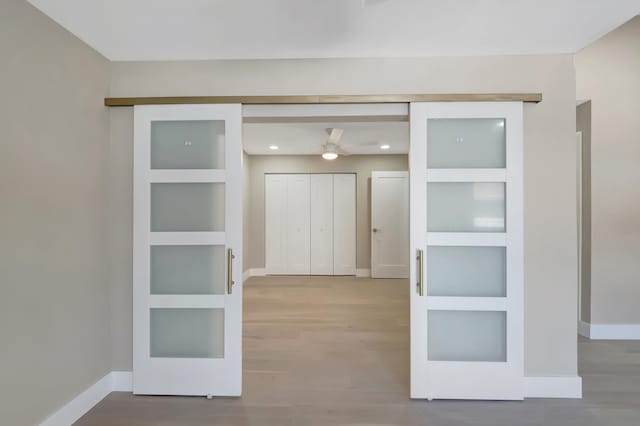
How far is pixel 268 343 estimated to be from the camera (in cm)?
352

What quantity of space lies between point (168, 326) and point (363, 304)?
3.07m

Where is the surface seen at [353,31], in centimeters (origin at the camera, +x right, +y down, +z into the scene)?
(23, -124, 221)

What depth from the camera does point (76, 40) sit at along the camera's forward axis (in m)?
2.25

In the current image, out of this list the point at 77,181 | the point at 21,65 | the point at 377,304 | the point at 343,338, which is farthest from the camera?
the point at 377,304

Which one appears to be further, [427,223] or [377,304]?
[377,304]

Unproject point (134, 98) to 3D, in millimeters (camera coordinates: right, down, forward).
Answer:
(-1436, -887, 2520)

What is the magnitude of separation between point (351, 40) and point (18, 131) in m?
2.12

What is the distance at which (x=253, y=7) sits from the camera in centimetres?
197

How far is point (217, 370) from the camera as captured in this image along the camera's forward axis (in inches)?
98.0

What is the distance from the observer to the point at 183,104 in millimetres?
2520

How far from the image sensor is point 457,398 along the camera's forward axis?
243cm

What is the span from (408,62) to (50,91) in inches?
97.3

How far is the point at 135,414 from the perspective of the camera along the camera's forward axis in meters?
2.27

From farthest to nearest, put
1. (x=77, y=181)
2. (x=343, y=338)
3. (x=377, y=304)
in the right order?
1. (x=377, y=304)
2. (x=343, y=338)
3. (x=77, y=181)

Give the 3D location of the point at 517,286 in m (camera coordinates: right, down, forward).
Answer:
(1.48, 0.55, 2.43)

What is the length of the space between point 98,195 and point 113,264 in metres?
0.55

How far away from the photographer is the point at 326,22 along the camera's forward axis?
212 centimetres

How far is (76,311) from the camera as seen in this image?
2232mm

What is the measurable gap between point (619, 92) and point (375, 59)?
2.99 meters

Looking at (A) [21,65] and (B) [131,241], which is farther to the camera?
(B) [131,241]

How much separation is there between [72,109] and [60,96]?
114 mm

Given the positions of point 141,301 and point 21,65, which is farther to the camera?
point 141,301
